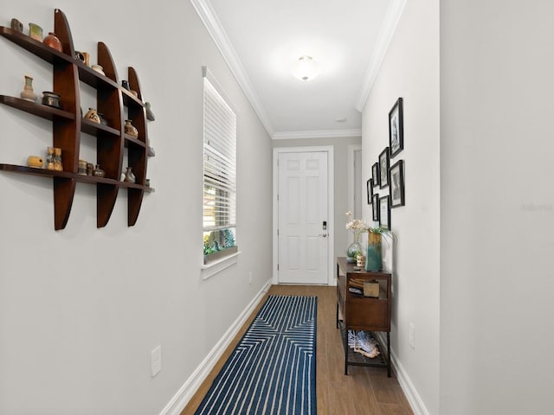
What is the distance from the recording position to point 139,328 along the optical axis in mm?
1454

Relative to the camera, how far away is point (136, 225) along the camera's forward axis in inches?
56.4

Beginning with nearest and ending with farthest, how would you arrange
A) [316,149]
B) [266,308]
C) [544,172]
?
[544,172], [266,308], [316,149]

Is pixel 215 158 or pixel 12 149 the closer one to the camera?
pixel 12 149

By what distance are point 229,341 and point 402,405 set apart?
1.45m

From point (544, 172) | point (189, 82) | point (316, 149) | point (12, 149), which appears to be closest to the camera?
point (12, 149)

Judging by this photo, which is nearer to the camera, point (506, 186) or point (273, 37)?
point (506, 186)

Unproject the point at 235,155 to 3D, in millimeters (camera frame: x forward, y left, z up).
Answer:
(3121, 401, 511)

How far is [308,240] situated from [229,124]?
9.81ft

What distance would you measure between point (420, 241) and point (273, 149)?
3.98m

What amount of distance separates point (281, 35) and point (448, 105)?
1615 mm

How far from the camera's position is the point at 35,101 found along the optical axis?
2.88ft

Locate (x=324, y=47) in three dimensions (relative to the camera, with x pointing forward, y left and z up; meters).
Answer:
(2.80, -0.41, 1.41)

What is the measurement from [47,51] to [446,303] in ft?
6.02

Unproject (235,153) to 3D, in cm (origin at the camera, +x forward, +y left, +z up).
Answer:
(309, 41, 52)

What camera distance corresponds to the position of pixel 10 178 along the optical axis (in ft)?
2.80

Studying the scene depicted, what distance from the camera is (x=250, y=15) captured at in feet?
7.70

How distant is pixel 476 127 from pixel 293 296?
356cm

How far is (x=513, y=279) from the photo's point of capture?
1494mm

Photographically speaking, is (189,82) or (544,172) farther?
(189,82)

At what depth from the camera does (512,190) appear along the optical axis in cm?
149

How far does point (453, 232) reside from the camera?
60.9 inches

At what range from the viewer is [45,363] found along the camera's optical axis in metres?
0.96
